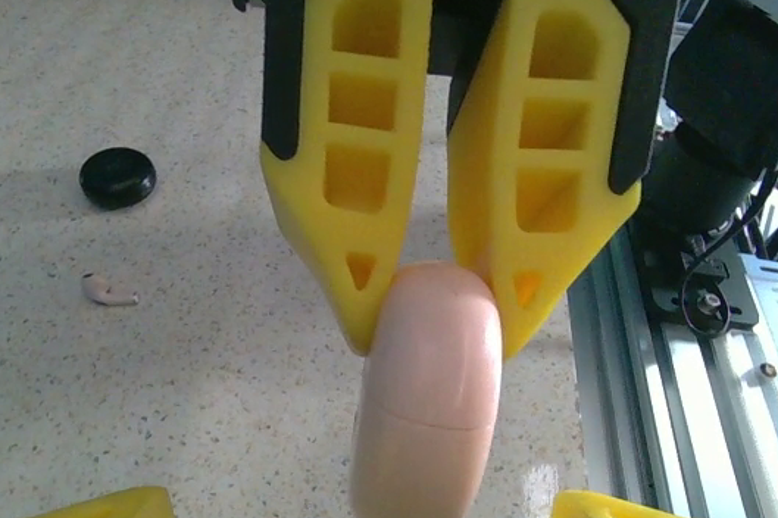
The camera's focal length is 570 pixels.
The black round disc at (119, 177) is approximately 5 centimetres in width.
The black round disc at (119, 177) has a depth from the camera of 38 centimetres.
